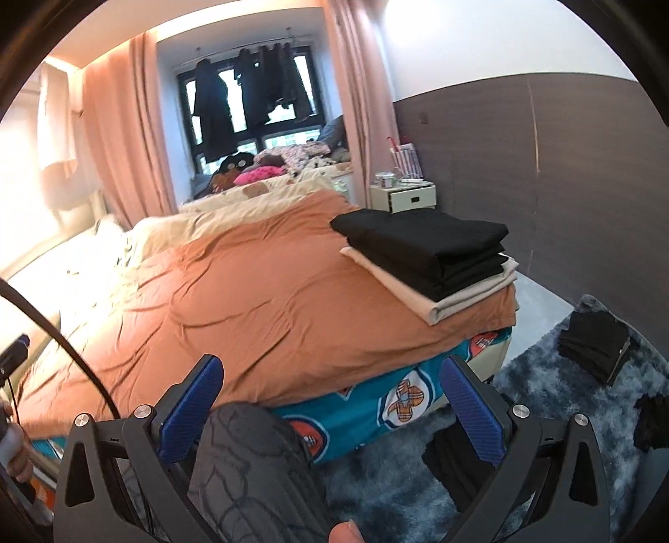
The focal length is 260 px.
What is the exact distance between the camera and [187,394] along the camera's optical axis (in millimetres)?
74

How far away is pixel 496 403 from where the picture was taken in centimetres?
6.8

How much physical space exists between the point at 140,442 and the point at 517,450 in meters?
0.104

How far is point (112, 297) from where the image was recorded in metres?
0.649

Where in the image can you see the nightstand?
[412,196]

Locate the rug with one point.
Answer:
[544, 401]

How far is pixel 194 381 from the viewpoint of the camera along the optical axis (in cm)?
8.1

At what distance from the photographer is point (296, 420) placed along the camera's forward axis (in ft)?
1.576

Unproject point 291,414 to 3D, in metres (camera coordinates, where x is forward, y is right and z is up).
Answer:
(0.475, -0.074, -0.271)

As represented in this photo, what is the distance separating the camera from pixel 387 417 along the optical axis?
0.532m

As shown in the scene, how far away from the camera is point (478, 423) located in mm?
69

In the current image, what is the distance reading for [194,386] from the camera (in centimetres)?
7.9

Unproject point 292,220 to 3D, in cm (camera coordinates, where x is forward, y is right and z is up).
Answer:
(94.9, -13.1, 22.6)
